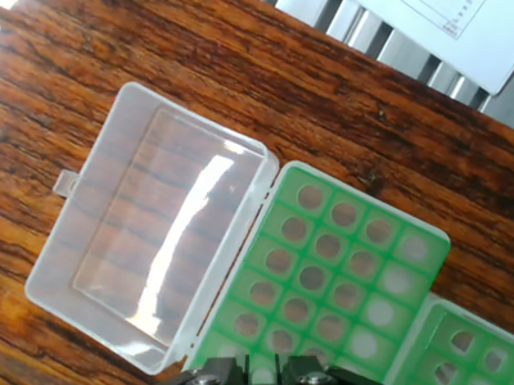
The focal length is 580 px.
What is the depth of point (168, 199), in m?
0.402
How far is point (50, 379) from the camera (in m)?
0.411
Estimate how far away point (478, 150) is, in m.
0.403
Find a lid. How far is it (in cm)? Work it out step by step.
Position in the image: (167, 191)
Opposite edges: (89, 334), (198, 116)
Span in the image = √((198 - 89)² + (334 - 116)²) = 244 px
Physical span ≈ 16.2 cm
Distance from the camera = focal length × physical span / span in the image = 580 × 16.2 / 244 = 38.5 cm
